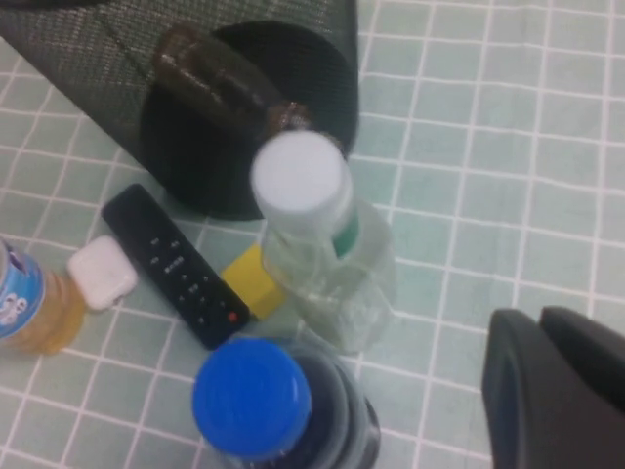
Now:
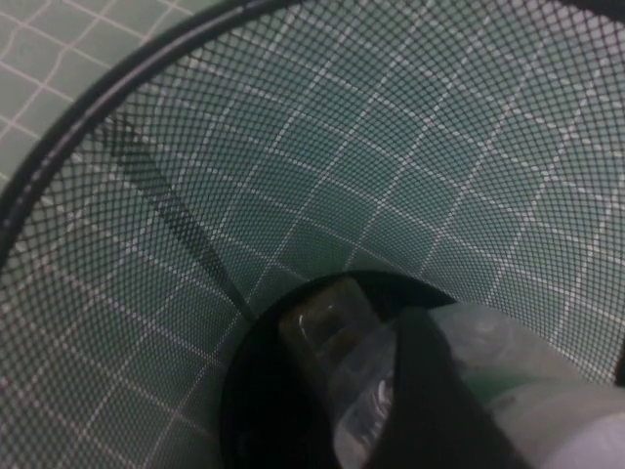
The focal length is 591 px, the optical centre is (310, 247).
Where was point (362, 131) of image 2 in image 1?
out of view
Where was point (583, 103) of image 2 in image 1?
out of view
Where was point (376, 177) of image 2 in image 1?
out of view
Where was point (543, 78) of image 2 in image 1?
out of view
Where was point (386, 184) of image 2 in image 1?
out of view
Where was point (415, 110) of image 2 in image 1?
out of view
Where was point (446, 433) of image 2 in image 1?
on the gripper
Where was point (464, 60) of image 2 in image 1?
out of view
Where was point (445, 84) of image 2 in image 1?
out of view
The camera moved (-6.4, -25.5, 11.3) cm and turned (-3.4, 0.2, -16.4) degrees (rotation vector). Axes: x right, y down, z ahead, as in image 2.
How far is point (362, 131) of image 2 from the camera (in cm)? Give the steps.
In image 1: out of view, so can't triangulate
Estimated depth: about 50.9 cm
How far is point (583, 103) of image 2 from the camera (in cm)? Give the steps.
In image 1: out of view, so can't triangulate
Estimated depth: about 48.1 cm
